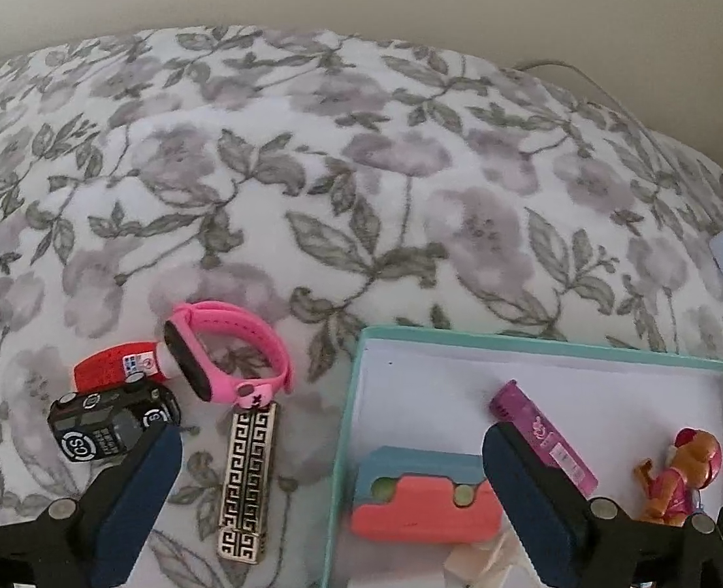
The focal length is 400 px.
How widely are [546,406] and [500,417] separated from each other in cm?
3.2

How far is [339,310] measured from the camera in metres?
0.22

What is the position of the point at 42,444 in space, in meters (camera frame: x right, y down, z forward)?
(-0.187, 0.087, 0.169)

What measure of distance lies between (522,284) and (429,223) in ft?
0.22

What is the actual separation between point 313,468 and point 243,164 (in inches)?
7.58

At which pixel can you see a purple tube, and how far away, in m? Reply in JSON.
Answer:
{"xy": [544, 432], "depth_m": 0.183}

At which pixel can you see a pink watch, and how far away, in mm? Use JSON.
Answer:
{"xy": [227, 351], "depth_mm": 202}

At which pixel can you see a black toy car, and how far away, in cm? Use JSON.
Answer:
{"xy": [110, 423], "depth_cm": 15.2}

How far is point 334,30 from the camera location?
350mm

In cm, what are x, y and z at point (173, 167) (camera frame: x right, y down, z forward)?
(-12.8, -9.0, 24.7)

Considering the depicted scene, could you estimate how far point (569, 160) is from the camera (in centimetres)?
27.9

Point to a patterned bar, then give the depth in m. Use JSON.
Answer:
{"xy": [250, 485], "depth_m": 0.164}

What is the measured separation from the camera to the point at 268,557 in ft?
0.53

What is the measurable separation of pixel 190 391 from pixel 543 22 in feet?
1.42

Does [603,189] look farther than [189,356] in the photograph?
Yes

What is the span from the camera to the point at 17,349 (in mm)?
189

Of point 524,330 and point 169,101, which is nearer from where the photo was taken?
point 524,330

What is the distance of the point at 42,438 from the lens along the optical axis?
170 millimetres

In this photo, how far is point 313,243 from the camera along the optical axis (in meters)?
0.23

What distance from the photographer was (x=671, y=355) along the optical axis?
0.19 meters

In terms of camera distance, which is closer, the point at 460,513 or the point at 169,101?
the point at 460,513

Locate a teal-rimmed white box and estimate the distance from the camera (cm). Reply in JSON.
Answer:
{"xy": [341, 455], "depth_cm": 16.0}
